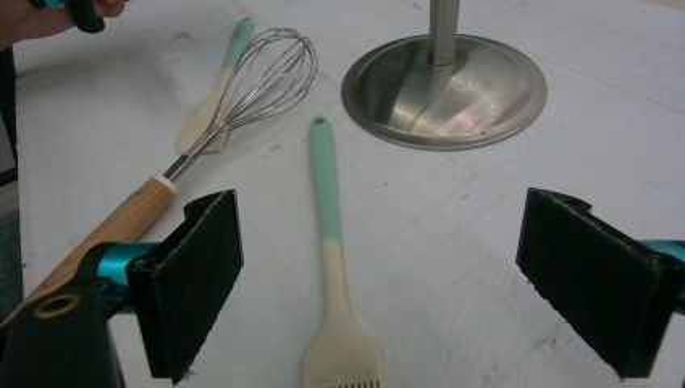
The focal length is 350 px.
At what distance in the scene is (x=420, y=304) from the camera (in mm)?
159

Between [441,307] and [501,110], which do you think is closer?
[441,307]

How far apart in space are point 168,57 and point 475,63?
0.970 feet

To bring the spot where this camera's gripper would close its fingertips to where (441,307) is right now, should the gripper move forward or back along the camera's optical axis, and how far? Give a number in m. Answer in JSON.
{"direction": "forward", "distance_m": 0.044}

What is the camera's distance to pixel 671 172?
188 mm

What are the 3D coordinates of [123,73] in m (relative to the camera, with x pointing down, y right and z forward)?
(-0.119, -0.217, 0.346)

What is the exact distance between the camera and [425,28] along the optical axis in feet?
1.07

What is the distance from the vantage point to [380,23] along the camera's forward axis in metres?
0.34

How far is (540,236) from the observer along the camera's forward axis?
8.3cm

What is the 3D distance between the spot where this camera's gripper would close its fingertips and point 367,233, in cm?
7.7

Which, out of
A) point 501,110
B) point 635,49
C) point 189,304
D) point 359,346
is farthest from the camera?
point 635,49

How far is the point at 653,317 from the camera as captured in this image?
0.06 meters

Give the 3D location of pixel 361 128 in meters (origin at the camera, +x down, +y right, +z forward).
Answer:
(-0.045, 0.013, 0.244)

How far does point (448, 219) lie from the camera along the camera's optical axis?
18.7cm

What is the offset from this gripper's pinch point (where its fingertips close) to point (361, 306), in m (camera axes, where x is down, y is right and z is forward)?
(0.045, 0.000, 0.050)

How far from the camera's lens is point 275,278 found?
0.18 m

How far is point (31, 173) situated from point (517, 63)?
0.37 meters

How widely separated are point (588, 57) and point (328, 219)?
0.24 m

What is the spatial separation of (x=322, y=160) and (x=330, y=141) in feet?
0.06

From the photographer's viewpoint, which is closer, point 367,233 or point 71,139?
point 367,233

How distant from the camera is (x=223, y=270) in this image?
8.4 cm

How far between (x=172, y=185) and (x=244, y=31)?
228 millimetres

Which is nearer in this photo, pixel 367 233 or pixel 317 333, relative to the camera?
pixel 317 333

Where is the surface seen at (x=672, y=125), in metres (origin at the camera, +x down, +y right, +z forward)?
(-0.041, 0.198, 0.209)

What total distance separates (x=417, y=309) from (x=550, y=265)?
8.6cm

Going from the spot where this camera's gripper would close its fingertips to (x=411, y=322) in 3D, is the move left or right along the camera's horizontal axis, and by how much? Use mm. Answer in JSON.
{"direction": "right", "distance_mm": 21}

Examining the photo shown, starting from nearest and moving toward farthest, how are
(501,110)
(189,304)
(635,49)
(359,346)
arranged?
(189,304) → (359,346) → (501,110) → (635,49)
